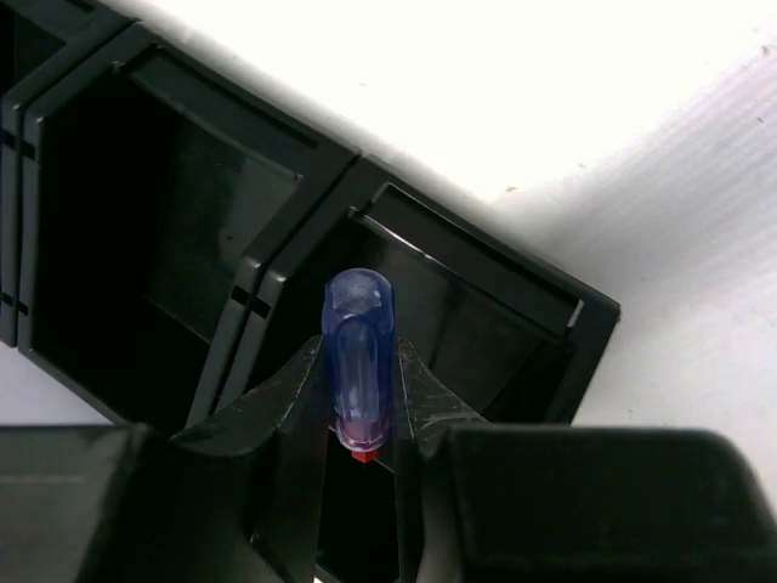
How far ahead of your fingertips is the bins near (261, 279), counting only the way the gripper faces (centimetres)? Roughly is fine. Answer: Close to 3 cm.
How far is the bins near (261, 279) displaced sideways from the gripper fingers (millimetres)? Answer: 39 mm to the left, approximately.
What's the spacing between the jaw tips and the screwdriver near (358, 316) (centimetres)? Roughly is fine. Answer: My estimate: 2 cm.
